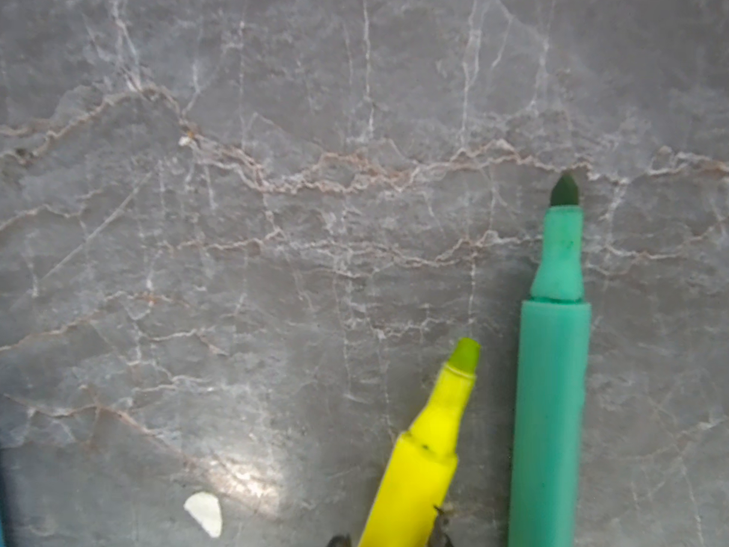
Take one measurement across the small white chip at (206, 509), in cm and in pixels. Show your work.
Physical span ≈ 1.1 cm
Edge pixels: (192, 494), (222, 527)
Span in the image = √((222 − 192)² + (527 − 494)²) = 45 px
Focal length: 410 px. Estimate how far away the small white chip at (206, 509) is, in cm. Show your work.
Distance = focal length × physical span / span in the image = 410 × 1.1 / 45 = 10.0 cm
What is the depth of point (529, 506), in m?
0.095
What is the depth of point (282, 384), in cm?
10.2
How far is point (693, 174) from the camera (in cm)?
9.7
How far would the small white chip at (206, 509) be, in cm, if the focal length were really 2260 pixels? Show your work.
Distance = focal length × physical span / span in the image = 2260 × 1.1 / 45 = 55.2 cm
